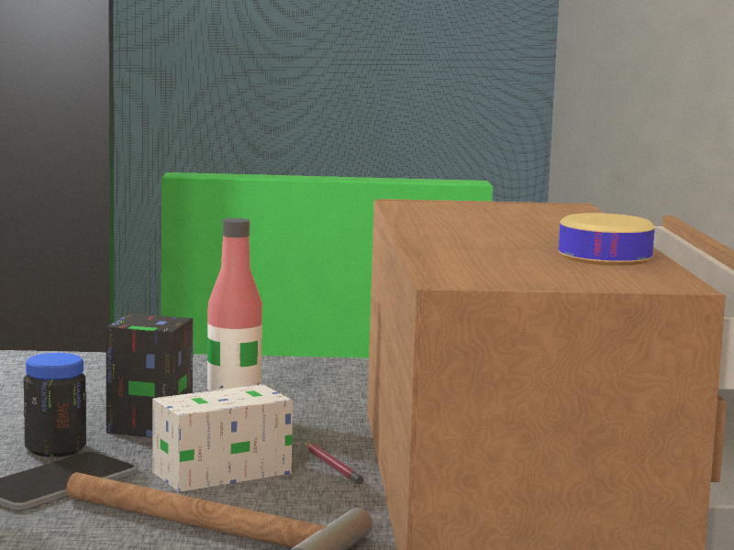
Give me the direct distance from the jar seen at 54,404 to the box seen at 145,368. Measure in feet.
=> roughly 0.4 feet
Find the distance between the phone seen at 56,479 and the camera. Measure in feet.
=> roughly 4.6 feet
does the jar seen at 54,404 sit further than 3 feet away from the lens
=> yes
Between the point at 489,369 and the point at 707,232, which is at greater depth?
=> the point at 707,232
